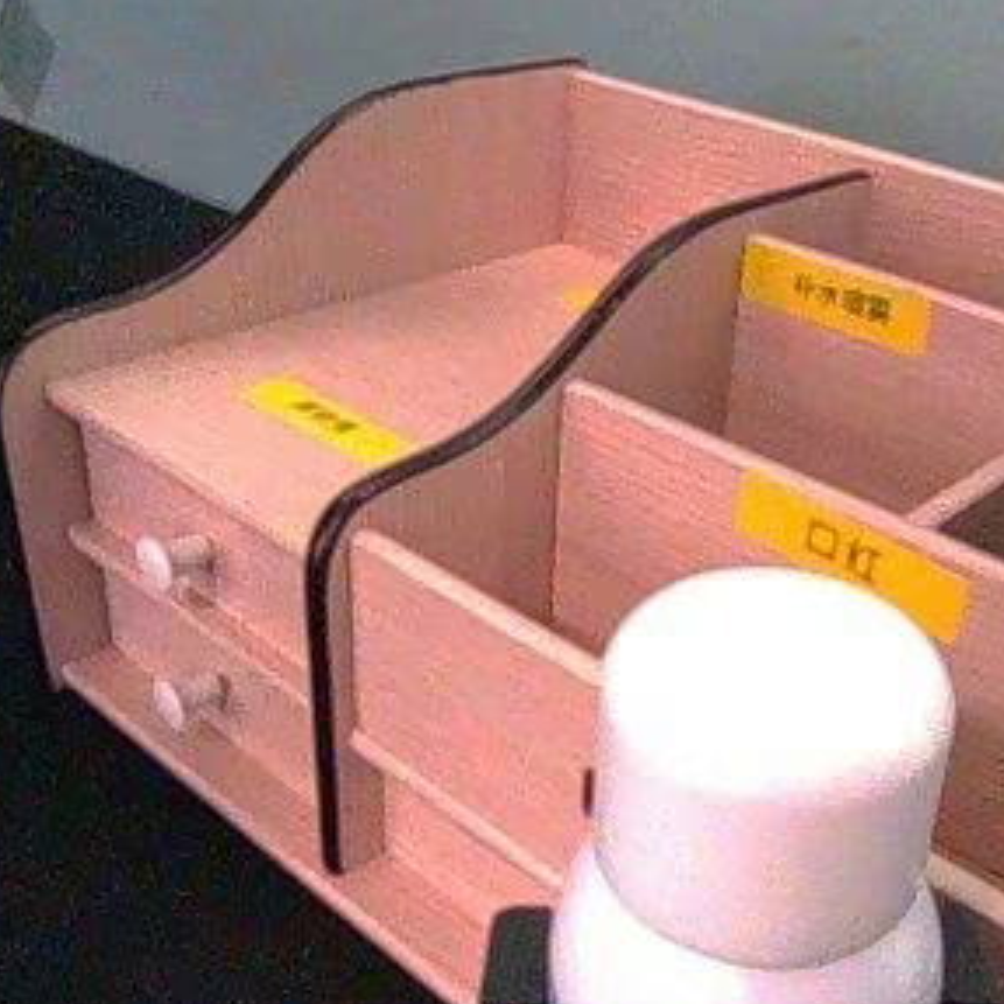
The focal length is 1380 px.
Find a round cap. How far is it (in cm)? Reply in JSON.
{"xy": [771, 708], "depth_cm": 12.2}
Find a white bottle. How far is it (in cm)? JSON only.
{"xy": [750, 925], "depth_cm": 12.4}
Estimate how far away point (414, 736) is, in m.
0.272
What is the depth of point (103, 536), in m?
0.334
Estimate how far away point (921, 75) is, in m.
0.445
